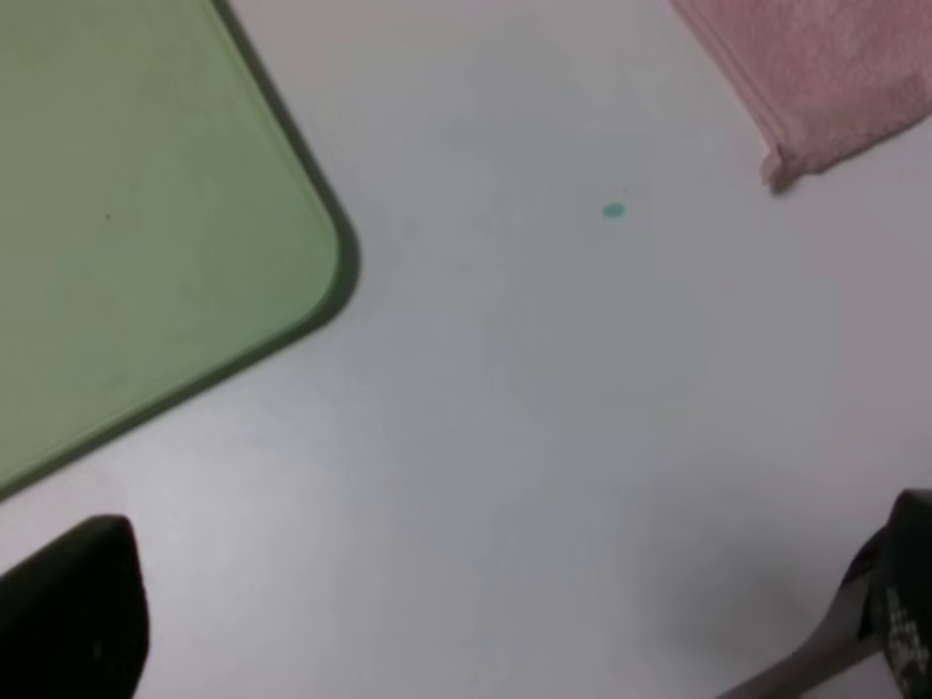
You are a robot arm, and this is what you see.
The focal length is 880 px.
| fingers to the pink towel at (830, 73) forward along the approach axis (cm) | 27 |
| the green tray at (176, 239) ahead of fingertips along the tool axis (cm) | 25 |
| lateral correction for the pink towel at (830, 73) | right |
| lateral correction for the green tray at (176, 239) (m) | left by 0.12 |
